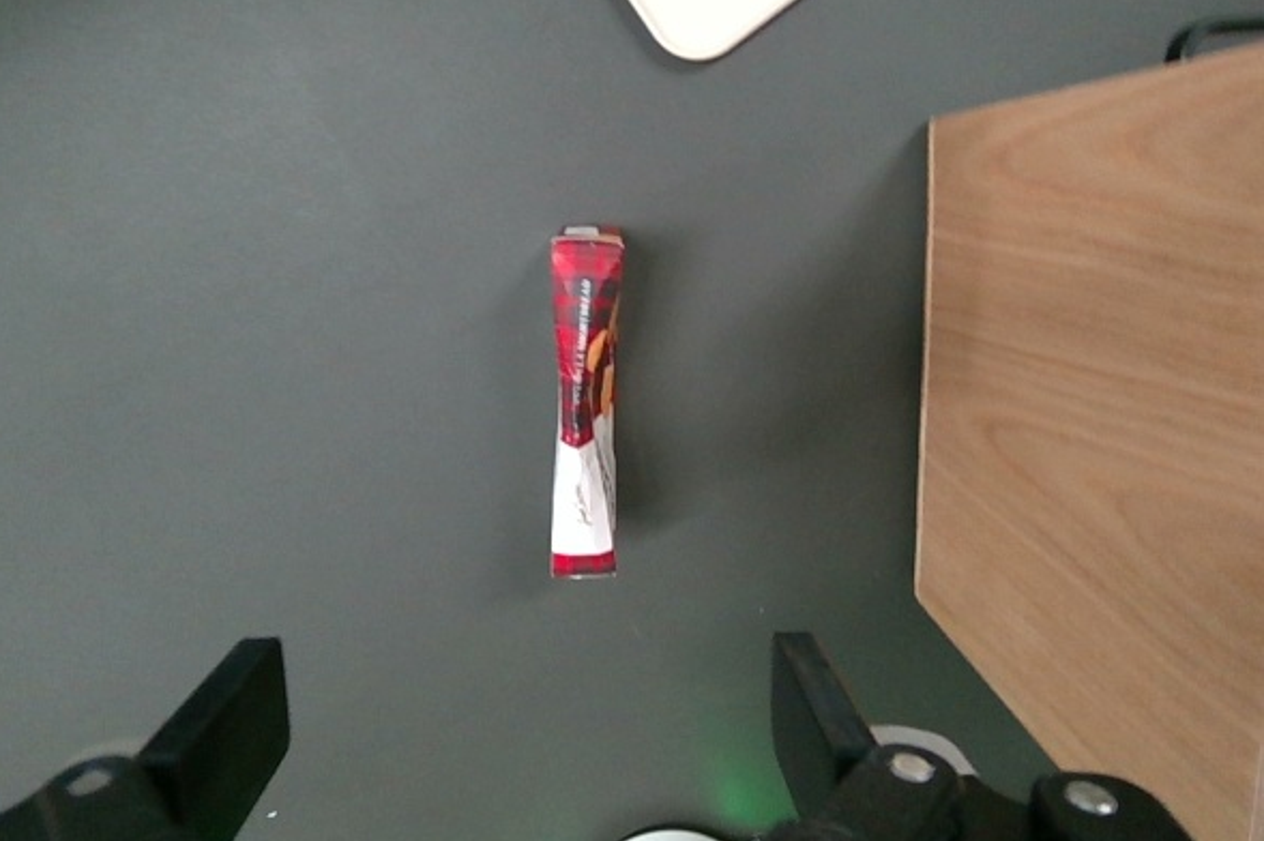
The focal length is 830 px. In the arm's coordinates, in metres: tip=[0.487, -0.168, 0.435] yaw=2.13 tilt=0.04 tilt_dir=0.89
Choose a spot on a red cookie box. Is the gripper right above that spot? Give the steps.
Red cookie box: pixel (586, 404)
Where the gripper would land: (554, 324)
Offset right in the picture: about 0.019 m
Offset up in the picture: about -0.033 m
Picture right, in the arm's axes = (cos(yaw), sin(yaw)) = (cos(2.13), sin(2.13)) = (-0.531, 0.848)
Picture up, in the arm's axes = (-sin(yaw), cos(yaw)) = (-0.848, -0.531)
Move = offset right * picture right + offset up * picture up = 0.019 * (-0.531, 0.848) + (-0.033) * (-0.848, -0.531) = (0.018, 0.034) m
Goal = tip + move = (0.487, -0.168) + (0.018, 0.034) = (0.505, -0.134) m
Length of the move = sqrt(0.018^2 + 0.034^2) = 0.038 m
Lined up (within 0.02 m)? 0.038 >= 0.02, so no
